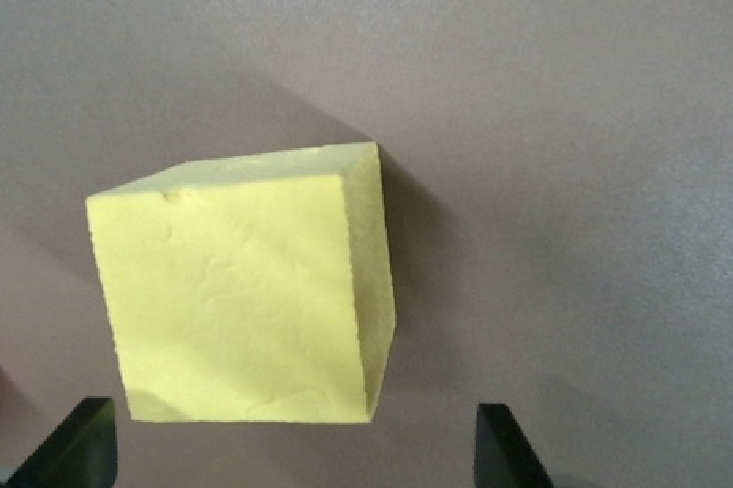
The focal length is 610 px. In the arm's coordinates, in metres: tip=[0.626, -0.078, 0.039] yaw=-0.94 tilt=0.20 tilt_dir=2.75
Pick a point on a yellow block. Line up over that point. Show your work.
Yellow block: at (244, 267)
Where the gripper would land: (327, 363)
Error right in the picture: about -0.007 m
Error up in the picture: about 0.052 m
Picture right, in the arm's axes = (cos(yaw), sin(yaw)) = (cos(-0.94), sin(-0.94)) = (0.590, -0.808)
Picture up, in the arm's axes = (-sin(yaw), cos(yaw)) = (0.808, 0.590)
Move = error right * picture right + error up * picture up = -0.007 * (0.590, -0.808) + 0.052 * (0.808, 0.590) = (0.038, 0.036) m
Target = tip + move = (0.626, -0.078) + (0.038, 0.036) = (0.664, -0.042) m
Length of the move = sqrt(0.038^2 + 0.036^2) = 0.052 m
Lined up to begin with (within 0.02 m)? 0.052 >= 0.02, so no
